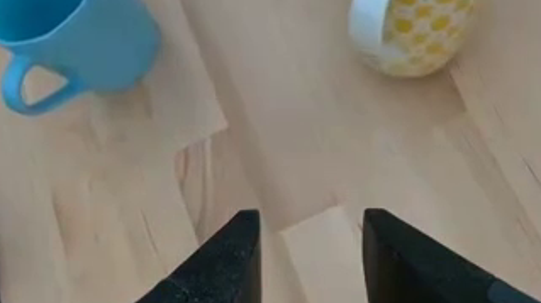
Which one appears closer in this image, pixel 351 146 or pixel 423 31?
pixel 423 31

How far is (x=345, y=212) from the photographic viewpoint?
0.332m

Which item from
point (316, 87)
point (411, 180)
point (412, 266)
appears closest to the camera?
point (412, 266)

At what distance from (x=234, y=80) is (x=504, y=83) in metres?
0.171

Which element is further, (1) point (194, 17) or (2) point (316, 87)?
(1) point (194, 17)

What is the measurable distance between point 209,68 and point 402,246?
1.016 ft

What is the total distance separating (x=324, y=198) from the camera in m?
0.337

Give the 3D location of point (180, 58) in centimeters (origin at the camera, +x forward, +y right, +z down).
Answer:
(39.0, -6.4, -6.7)

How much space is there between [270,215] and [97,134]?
5.60 inches

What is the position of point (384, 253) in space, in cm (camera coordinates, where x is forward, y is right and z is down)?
(9.1, 1.9, 1.7)

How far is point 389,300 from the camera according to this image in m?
0.090

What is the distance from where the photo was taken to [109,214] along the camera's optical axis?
1.214ft

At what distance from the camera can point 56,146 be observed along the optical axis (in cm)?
39.7

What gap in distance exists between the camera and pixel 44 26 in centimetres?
36.9

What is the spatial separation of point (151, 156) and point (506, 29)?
243 mm

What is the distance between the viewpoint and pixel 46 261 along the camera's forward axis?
1.222 ft

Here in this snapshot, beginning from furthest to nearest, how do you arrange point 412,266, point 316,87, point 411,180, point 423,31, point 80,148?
point 80,148 > point 316,87 > point 411,180 > point 423,31 > point 412,266

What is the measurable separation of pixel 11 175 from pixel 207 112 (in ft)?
0.513

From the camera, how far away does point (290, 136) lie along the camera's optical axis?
0.354 metres

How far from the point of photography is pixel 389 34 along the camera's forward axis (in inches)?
11.31

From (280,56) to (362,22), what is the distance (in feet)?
0.405

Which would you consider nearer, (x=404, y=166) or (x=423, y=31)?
(x=423, y=31)

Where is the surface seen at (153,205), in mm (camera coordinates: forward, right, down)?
(364, -78, 36)
